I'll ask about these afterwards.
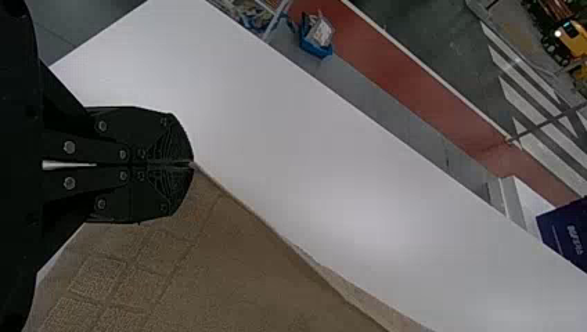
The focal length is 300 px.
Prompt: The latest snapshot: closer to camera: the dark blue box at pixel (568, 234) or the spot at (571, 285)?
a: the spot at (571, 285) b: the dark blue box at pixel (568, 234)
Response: a

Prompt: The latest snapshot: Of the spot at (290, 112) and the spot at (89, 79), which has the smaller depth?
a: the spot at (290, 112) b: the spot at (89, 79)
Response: b

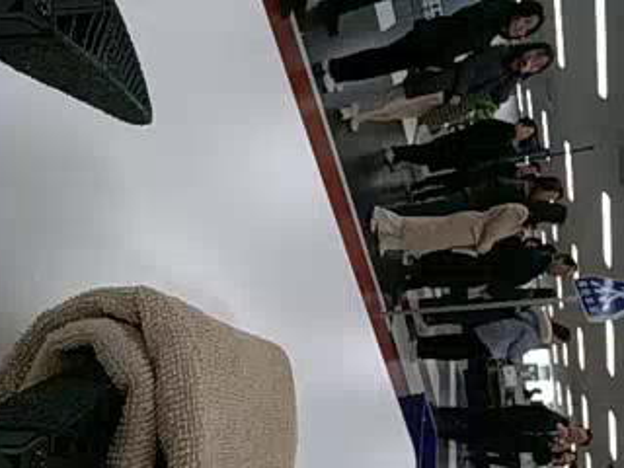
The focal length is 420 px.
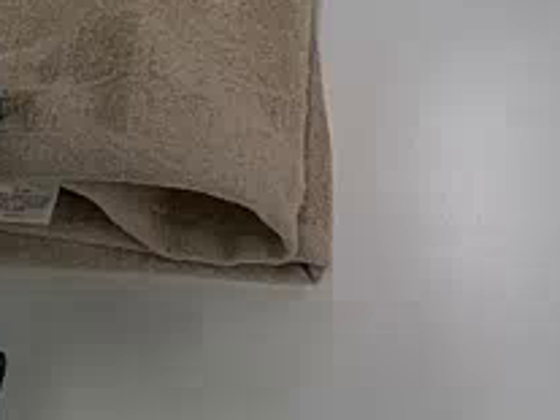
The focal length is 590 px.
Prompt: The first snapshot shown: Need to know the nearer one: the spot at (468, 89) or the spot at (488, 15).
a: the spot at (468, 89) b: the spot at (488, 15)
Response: a

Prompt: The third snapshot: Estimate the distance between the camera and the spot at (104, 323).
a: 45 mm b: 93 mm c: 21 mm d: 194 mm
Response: d

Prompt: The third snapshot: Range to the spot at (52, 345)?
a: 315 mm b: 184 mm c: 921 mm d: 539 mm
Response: b

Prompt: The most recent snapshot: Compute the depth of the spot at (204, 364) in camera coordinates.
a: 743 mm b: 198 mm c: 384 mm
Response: b

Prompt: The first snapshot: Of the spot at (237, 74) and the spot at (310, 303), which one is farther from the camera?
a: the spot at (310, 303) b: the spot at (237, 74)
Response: b

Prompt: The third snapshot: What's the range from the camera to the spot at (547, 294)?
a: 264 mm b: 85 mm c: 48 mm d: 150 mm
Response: a

